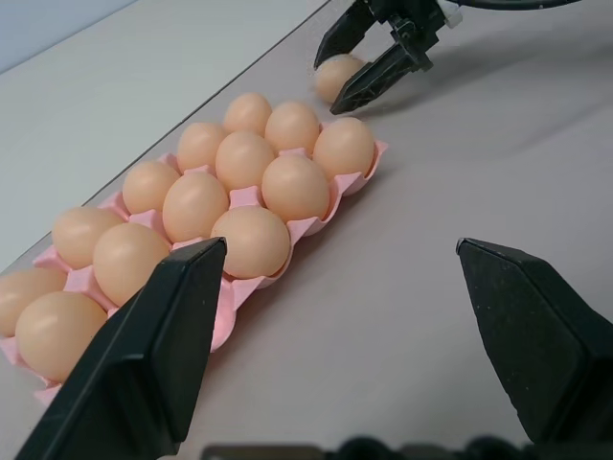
How far apart are point <134, 34> and point <368, 264> in real space, point to point, in millimeters? A rough figure will do. Answer in a sentence. -> The Euclidean distance from point <134, 34> to point <368, 264> measures 508 millimeters.
i need the depth for point <353, 103>
(Unit: millimeters) A rough figure will do. Answer in a sentence. -> The picture puts point <353, 103> at a depth of 294 millimeters.
Would you say point <368, 264> or point <134, 34> is farther from the camera? Answer in a sentence. -> Between point <368, 264> and point <134, 34>, the one lying at greater depth is point <134, 34>.
How far does point <369, 221> lie from the point of view of this shot, in millimeters? A rough figure will do. Answer in a sentence. -> In this image, the depth of point <369, 221> is roughly 224 millimeters.
